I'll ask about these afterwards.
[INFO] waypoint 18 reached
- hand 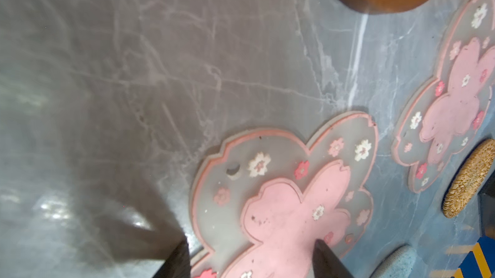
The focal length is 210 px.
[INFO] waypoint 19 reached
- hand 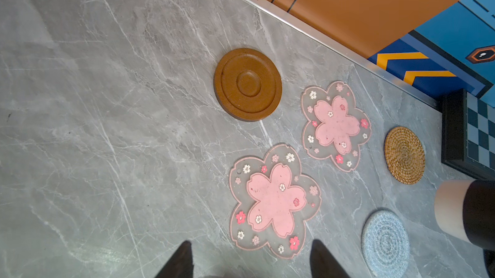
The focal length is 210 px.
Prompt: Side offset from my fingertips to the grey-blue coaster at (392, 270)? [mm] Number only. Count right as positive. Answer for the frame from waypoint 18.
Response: 163

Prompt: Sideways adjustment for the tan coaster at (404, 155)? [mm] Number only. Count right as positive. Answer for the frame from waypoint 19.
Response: 306

